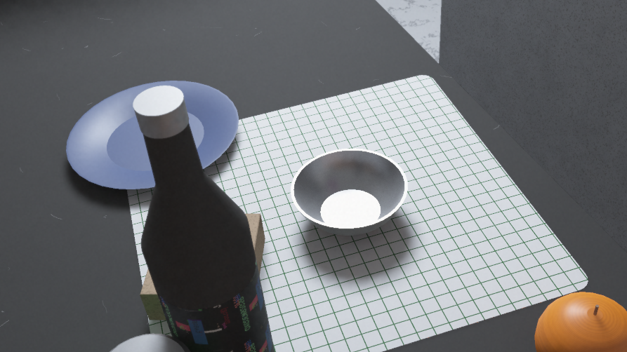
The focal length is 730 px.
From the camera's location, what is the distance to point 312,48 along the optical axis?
1020mm

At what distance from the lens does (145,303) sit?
670 mm

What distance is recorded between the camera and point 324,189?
0.79 m

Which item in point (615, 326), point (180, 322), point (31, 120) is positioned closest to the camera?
point (180, 322)

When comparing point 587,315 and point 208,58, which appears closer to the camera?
point 587,315

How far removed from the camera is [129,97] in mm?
941

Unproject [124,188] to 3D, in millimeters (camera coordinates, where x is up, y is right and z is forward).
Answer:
(-14, -209, 805)

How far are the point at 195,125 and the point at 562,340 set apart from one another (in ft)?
1.69

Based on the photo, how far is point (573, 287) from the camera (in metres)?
0.68

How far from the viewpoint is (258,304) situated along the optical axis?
54.2 cm

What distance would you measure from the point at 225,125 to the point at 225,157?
4.5cm

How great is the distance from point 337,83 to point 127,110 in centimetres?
27.3

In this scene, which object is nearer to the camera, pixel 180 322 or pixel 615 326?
pixel 180 322

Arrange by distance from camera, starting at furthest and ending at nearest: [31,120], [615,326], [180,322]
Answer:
[31,120] → [615,326] → [180,322]

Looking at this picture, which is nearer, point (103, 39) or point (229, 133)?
point (229, 133)

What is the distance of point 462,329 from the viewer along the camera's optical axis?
2.137 ft

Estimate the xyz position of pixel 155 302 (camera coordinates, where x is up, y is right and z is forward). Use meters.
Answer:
(-0.116, -0.145, 0.667)

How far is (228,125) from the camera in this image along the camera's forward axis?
879 mm

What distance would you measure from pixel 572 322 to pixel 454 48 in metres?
1.15

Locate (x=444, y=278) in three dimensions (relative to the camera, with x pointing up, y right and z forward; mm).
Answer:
(-99, 126, 695)

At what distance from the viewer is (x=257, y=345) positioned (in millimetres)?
559

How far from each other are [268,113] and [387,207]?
235 mm

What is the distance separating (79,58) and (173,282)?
0.66 m
